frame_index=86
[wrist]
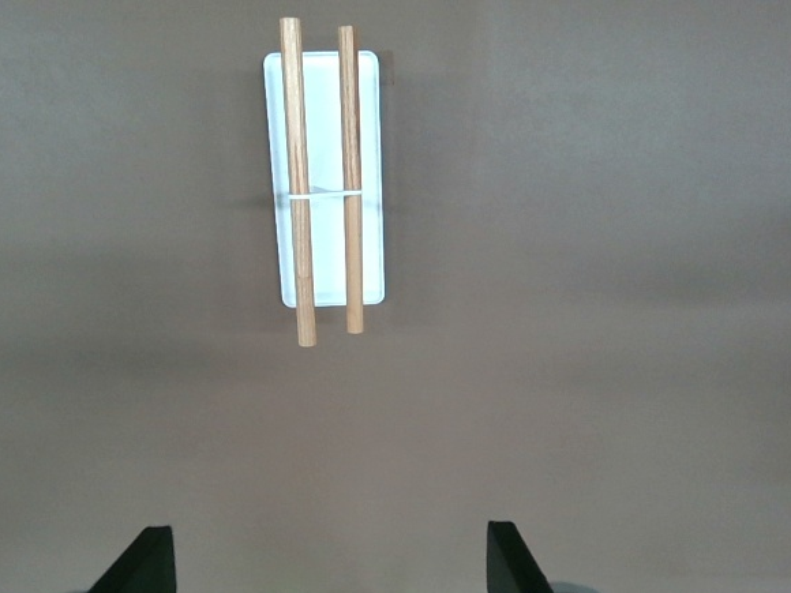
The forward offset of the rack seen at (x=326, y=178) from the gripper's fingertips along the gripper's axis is 34.5 cm.
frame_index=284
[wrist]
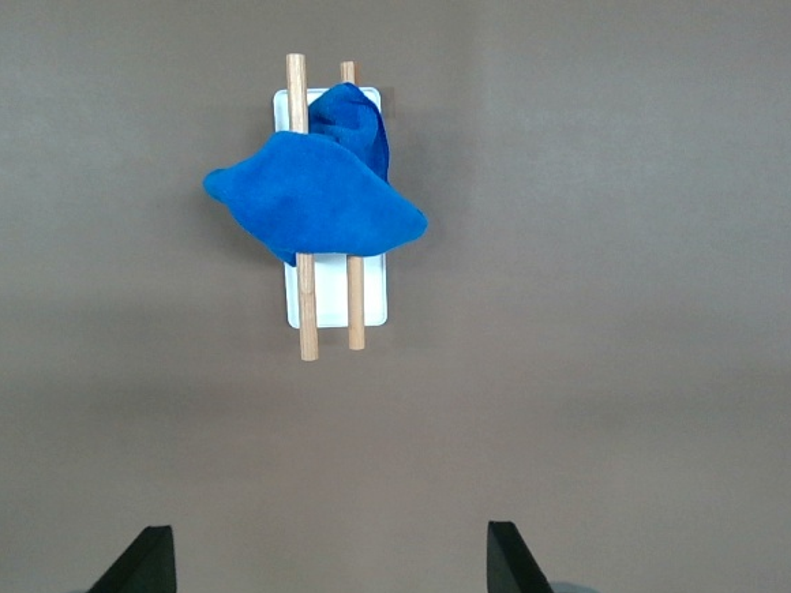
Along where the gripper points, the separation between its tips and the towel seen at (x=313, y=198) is 25.2 cm.
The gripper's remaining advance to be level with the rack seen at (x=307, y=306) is 28.1 cm.
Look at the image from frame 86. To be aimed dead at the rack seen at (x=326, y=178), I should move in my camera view up.
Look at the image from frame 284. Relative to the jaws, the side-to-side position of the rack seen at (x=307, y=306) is 3.9 cm to the left.
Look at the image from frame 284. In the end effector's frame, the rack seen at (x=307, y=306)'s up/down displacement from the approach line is 6.0 cm up.
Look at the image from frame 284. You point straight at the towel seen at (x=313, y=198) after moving 3.1 cm to the left and 14.3 cm up.
